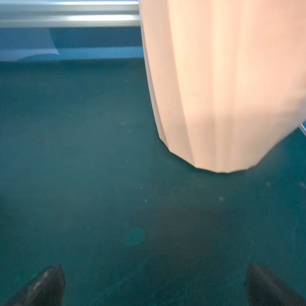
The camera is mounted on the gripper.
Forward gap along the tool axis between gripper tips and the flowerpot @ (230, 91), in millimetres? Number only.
80
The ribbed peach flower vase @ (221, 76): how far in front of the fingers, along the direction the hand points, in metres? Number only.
0.077
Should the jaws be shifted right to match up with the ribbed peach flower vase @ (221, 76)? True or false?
True
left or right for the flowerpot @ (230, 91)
right
